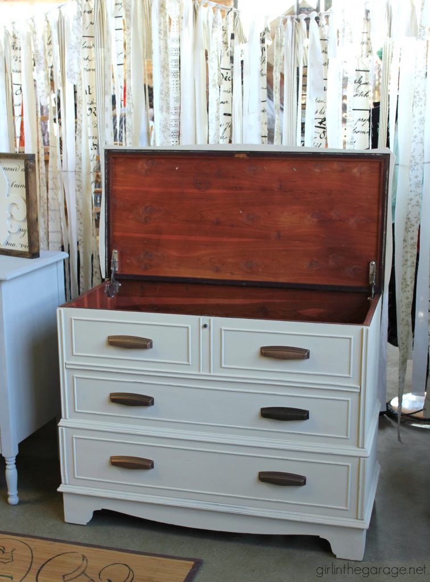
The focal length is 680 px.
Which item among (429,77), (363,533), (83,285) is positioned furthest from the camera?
(83,285)

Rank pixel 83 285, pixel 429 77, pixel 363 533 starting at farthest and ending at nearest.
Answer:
pixel 83 285 → pixel 429 77 → pixel 363 533

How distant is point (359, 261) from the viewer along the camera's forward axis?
7.05ft

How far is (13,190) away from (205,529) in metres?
1.30

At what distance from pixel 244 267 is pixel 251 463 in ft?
2.12

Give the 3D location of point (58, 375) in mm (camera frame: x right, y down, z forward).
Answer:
(-575, 310, 2484)

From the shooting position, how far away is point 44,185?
9.42 feet

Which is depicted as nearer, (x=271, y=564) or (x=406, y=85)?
(x=271, y=564)

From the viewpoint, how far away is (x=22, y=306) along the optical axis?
222cm

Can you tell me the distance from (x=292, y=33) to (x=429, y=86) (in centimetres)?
53

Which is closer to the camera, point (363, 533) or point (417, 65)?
point (363, 533)

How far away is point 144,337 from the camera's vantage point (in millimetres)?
1991

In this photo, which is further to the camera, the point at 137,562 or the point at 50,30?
the point at 50,30

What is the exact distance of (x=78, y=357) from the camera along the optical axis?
6.75ft

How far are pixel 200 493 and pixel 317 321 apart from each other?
68 cm

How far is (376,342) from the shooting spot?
6.93ft

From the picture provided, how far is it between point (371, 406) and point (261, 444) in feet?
1.21

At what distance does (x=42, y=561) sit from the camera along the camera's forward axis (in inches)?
77.9

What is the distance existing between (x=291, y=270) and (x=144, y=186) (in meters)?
0.57

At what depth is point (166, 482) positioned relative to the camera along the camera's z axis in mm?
2072

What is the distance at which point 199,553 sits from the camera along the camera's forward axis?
6.64 ft

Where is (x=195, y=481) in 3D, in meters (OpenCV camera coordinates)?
(-0.06, 0.58, 2.04)

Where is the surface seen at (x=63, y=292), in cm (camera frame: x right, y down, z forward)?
(-55, 1, 247)
